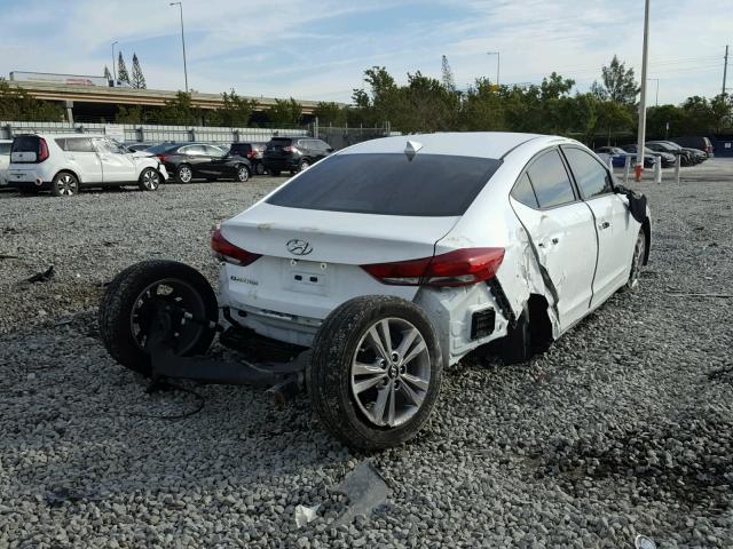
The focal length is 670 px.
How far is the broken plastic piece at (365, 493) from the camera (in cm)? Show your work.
Edges: (334, 523), (388, 484)
Physical span: about 29.3 cm
Span in pixels = sqrt((388 - 334)^2 + (523 - 484)^2) = 67 px
Distance = focal length * physical span / span in pixels = 670 * 29.3 / 67 = 293.0 cm
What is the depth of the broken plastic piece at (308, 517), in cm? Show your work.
Edges: (294, 515), (317, 515)
Physical span: about 10.0 cm
Span in pixels = 317 - 294 = 23 px
Distance = focal length * physical span / span in pixels = 670 * 10.0 / 23 = 291.3 cm
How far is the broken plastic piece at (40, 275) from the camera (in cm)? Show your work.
Edges: (26, 281), (54, 266)
Physical span: about 33.4 cm
Span in pixels = sqrt((54 - 26)^2 + (281 - 266)^2) = 32 px
Distance = focal length * physical span / span in pixels = 670 * 33.4 / 32 = 699.3 cm
